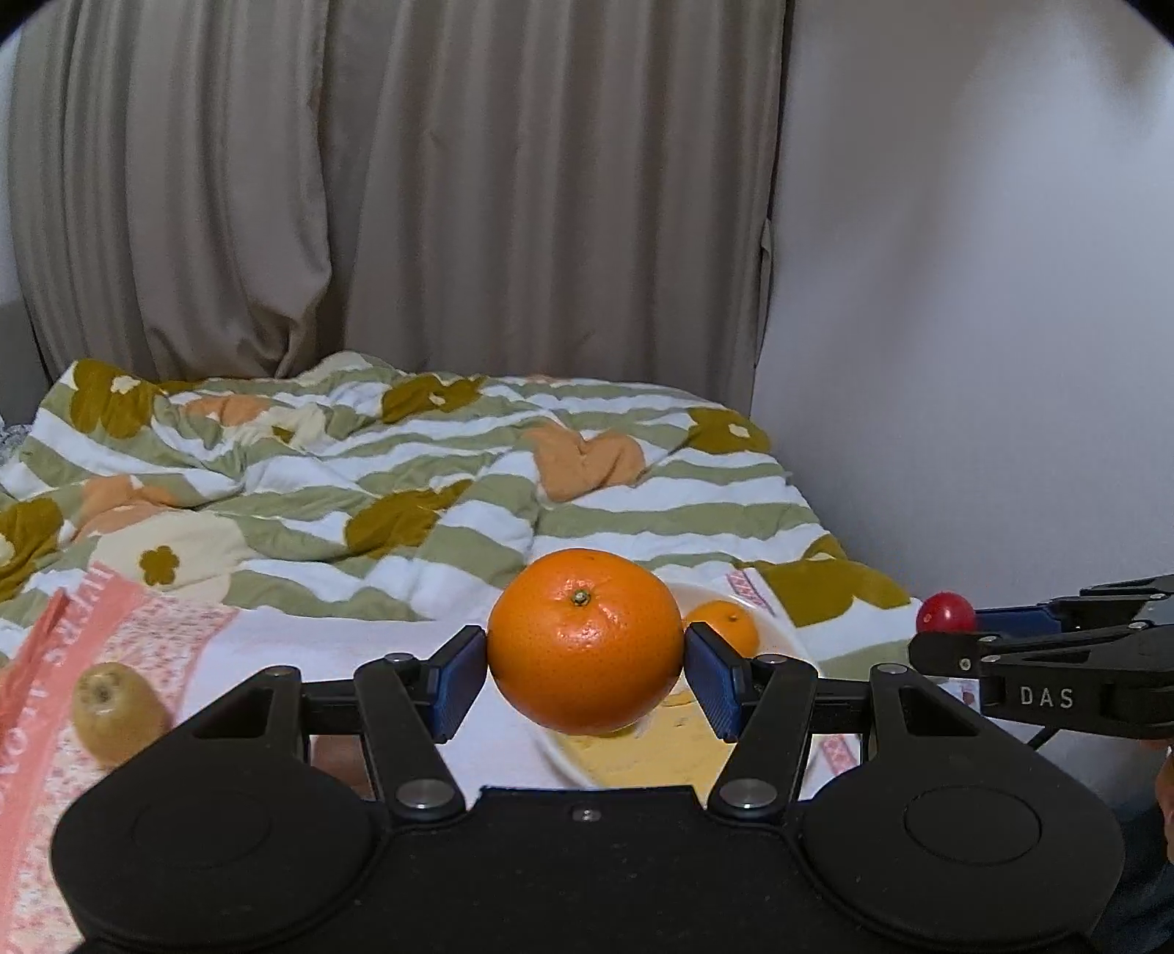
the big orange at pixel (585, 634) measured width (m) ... 0.053
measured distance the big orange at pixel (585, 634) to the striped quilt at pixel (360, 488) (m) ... 0.798
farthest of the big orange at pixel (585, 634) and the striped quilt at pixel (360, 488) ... striped quilt
